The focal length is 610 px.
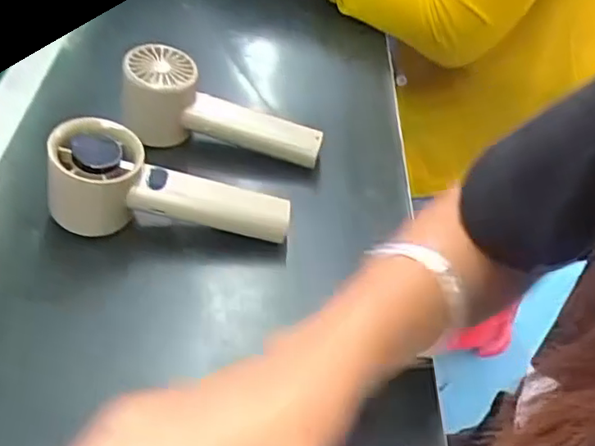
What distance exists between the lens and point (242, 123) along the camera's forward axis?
1.548 ft

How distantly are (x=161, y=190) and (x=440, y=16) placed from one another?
374mm

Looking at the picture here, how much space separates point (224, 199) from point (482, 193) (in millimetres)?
171

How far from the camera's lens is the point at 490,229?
0.337 meters

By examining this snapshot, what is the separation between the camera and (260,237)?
1.383 feet

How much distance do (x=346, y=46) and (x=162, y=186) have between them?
12.96 inches

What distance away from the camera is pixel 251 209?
41.9 centimetres

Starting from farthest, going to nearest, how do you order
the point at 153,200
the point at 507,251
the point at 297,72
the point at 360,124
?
the point at 360,124
the point at 297,72
the point at 153,200
the point at 507,251

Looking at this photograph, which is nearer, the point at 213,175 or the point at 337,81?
the point at 213,175

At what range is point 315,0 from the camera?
0.641m

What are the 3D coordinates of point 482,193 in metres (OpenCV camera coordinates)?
(0.099, -0.016, 0.327)

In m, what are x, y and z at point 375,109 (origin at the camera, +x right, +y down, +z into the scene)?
(0.093, -0.134, 0.725)

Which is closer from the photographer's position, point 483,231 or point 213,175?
point 483,231

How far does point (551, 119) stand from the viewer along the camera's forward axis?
0.990ft

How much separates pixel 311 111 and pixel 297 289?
1.175 ft

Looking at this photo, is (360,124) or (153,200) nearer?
(153,200)

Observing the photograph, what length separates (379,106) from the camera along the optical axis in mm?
723

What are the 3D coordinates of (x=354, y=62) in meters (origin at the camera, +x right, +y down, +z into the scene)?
(0.062, -0.173, 0.663)

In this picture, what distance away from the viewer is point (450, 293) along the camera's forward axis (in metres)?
0.309

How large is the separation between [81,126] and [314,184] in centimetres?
17.5

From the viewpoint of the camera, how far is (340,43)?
0.647 metres

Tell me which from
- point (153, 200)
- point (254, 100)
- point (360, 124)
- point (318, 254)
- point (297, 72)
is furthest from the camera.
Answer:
point (360, 124)

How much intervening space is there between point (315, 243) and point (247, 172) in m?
0.078
